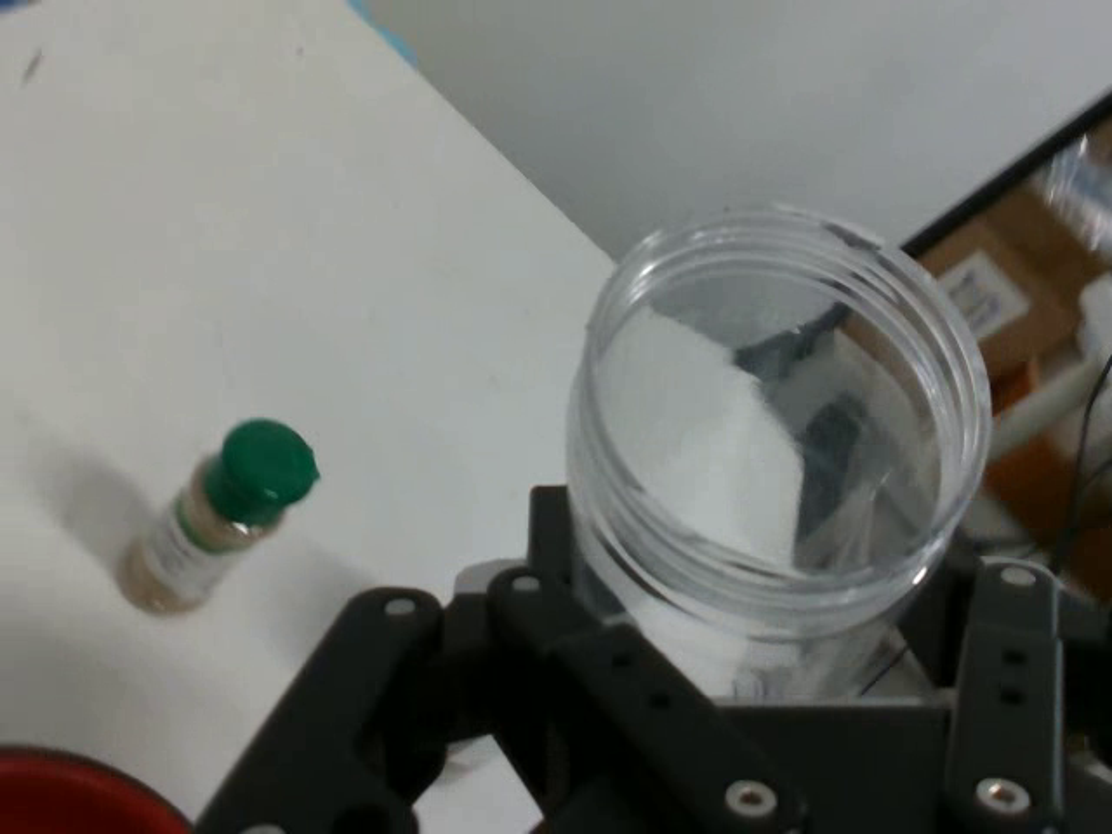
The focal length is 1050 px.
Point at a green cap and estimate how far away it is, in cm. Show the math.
Position in the image: (264, 468)
Endpoints: (218, 513), (297, 435)
Size in pixels = √((297 - 218)² + (513 - 435)²) = 111 px
True size ≈ 4.0 cm
Depth = focal length × true size / size in pixels = 1050 × 4.0 / 111 = 37.8 cm
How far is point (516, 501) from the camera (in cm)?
60.9
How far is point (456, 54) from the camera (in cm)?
109.6
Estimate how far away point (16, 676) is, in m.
0.39
